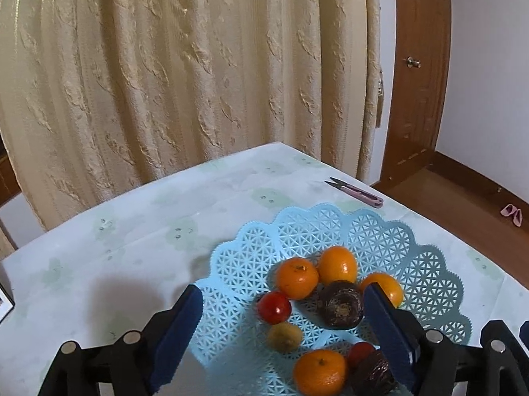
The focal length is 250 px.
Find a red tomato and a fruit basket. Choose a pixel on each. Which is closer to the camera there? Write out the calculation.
Red tomato: at (273, 307), depth ~ 19.2 cm
Fruit basket: at (250, 382), depth ~ 14.1 cm
Depths: 14.1 < 19.2
Answer: fruit basket
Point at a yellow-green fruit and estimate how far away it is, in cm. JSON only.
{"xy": [284, 337], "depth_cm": 17.1}
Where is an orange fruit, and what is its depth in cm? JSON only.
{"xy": [319, 373], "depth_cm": 13.9}
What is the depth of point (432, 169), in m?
2.06
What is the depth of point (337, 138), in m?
0.84
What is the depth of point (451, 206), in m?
1.60
